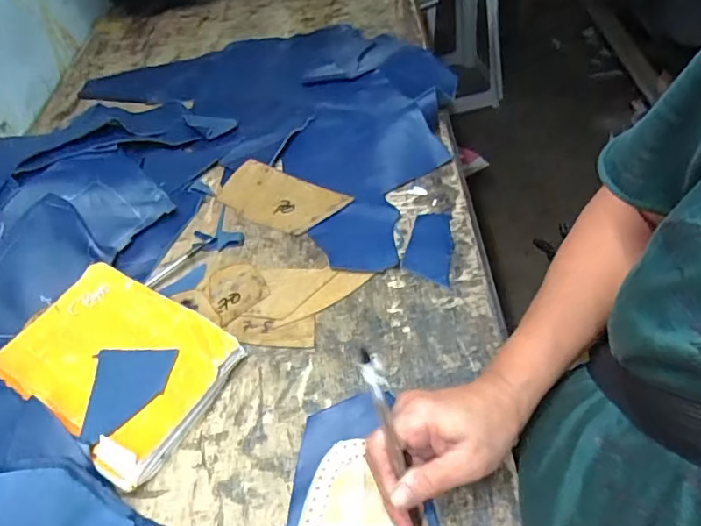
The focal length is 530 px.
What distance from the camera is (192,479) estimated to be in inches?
16.09

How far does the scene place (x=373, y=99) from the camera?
0.679m

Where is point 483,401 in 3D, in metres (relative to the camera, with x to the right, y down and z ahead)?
(0.087, 0.090, 0.347)

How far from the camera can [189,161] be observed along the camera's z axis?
663mm

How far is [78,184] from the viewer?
0.587m

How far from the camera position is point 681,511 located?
0.234m

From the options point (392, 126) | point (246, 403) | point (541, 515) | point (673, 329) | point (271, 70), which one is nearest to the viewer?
point (673, 329)

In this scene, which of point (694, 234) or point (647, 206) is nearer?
point (694, 234)

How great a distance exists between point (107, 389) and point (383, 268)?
272mm

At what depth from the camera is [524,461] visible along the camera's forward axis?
13.56 inches

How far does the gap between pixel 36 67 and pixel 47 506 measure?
748mm

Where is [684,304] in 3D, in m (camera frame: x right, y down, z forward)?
(0.148, 0.018, 0.236)

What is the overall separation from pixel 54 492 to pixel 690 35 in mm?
1345

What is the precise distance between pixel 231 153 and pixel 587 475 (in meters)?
0.539

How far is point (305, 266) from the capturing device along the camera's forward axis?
0.543m

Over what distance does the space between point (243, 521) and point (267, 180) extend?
378 millimetres

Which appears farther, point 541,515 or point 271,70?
point 271,70

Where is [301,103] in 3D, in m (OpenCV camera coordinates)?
(-0.067, -0.221, 0.728)

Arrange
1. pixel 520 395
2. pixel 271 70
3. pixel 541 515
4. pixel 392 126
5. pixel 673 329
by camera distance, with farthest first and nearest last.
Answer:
pixel 271 70, pixel 392 126, pixel 520 395, pixel 541 515, pixel 673 329

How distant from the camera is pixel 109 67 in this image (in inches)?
35.66

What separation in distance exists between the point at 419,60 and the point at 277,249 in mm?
369

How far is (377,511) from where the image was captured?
37.0cm

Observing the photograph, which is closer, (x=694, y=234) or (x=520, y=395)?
(x=694, y=234)
